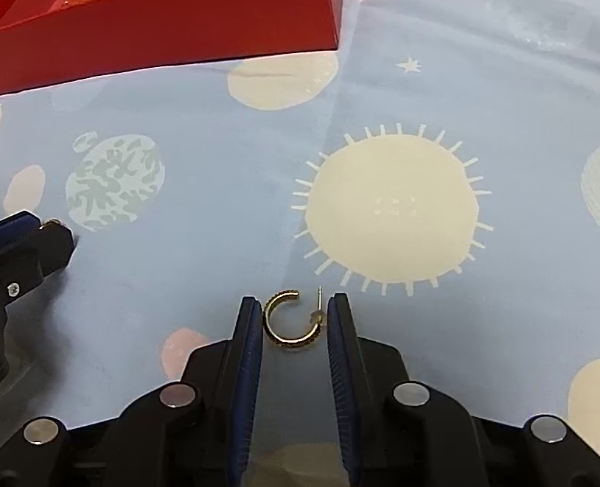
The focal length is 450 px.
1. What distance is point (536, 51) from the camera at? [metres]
0.172 metres
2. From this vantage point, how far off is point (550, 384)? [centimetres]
11.7 centimetres
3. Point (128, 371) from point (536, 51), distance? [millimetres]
212 millimetres
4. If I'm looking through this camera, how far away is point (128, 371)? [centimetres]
14.5 centimetres
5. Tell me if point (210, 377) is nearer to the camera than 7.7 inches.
yes
